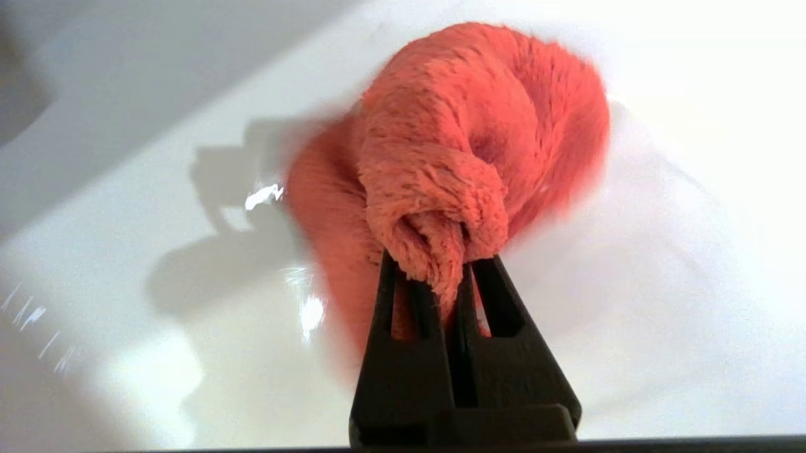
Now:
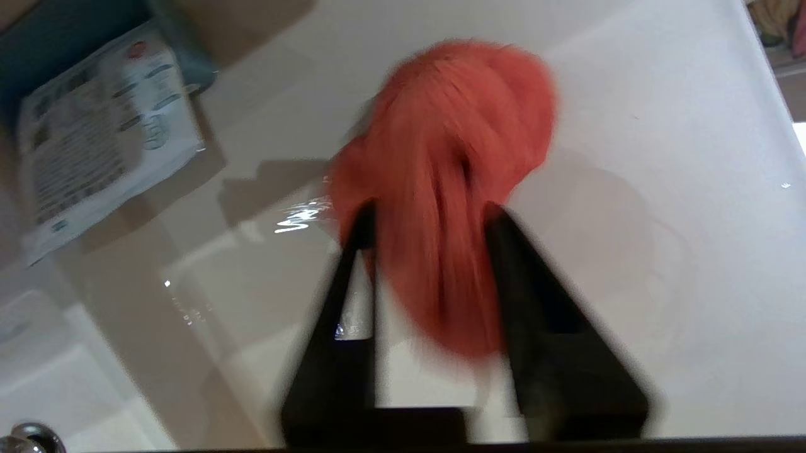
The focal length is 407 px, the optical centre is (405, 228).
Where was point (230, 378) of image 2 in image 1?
[100, 391]
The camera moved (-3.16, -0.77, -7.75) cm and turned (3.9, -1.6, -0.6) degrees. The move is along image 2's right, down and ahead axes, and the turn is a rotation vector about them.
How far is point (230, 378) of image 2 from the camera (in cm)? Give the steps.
Same point in image 1: (100, 391)
Lens distortion: small
With the camera's turn undone = (100, 391) rotated by (-3.9, 1.6, 0.6) degrees = (107, 417)
Shift in x = 107 − 230 = -123 px
Pixels from centre = 107 − 405 = -298 px
Depth = (focal length × move right − pixels from centre × move ahead) / shift = (407 × (-3.16) − (-298) × (-7.75)) / (-123) = (-1286.12 − 2309.5) / (-123) = -3595.62 / (-123) = 29.2 cm
